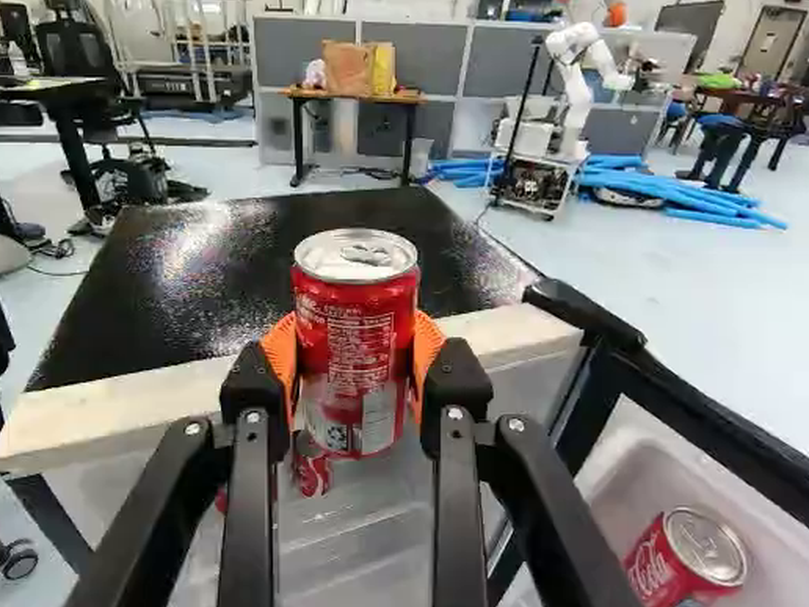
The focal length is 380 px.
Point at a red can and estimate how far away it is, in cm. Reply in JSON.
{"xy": [356, 278], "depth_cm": 14.4}
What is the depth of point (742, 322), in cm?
170.5
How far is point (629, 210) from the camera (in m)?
2.905
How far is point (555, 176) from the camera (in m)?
2.581
